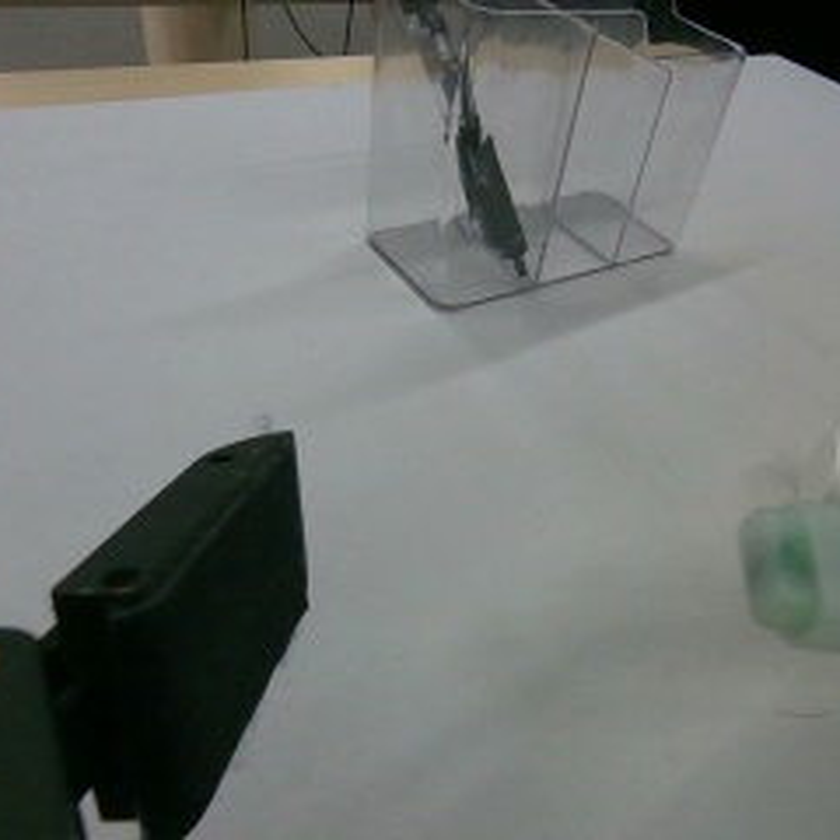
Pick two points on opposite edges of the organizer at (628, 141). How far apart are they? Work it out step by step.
Actual size ≈ 13.3 cm
Edge pixels: (369, 155), (708, 155)
Apparent size = 708 − 369 = 339 px
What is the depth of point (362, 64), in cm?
50.5
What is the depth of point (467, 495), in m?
0.210
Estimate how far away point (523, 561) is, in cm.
19.7
